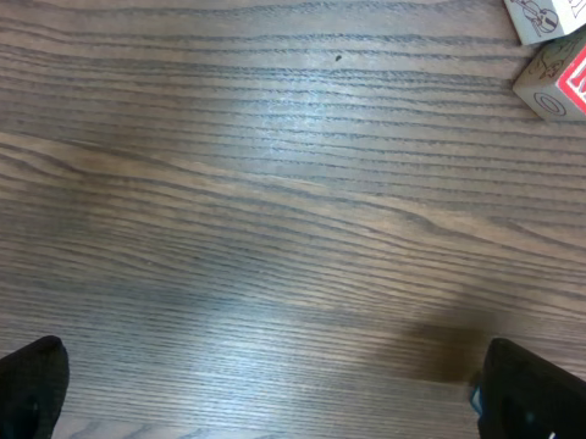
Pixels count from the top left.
left-right and up-down from the gripper's centerline to the block at pixel (545, 18) (m) ... 0.133 right, then 0.076 up
the block at pixel (545, 18) ahead of fingertips along the tool axis (m) ... 0.141
